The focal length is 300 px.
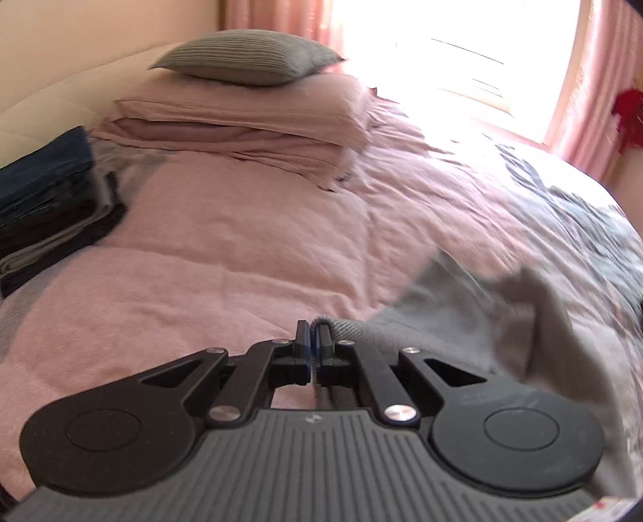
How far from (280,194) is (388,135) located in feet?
1.64

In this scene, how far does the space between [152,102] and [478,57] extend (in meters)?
2.49

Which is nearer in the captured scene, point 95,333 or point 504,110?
point 95,333

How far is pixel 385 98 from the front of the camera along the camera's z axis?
45.65 inches

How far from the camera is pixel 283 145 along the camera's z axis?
2.133 ft

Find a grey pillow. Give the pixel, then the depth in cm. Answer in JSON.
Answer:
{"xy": [249, 56], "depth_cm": 56.9}

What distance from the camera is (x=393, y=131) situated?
89.9 cm

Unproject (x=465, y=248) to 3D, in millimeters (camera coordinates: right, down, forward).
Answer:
(286, -15, 513)

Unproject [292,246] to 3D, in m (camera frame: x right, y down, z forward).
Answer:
(-0.033, -0.017, 0.487)

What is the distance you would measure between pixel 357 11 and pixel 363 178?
1282mm

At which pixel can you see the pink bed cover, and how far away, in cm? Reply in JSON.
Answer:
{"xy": [241, 241], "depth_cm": 48.9}

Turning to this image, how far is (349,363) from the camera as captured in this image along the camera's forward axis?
0.10m

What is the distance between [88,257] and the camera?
1.398ft

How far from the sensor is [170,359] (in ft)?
1.02

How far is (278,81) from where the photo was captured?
603 mm

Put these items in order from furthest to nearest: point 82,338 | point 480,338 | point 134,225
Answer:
point 134,225, point 480,338, point 82,338

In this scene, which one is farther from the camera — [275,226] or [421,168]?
[421,168]

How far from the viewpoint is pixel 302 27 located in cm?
131.5

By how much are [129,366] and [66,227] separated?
12.29 inches
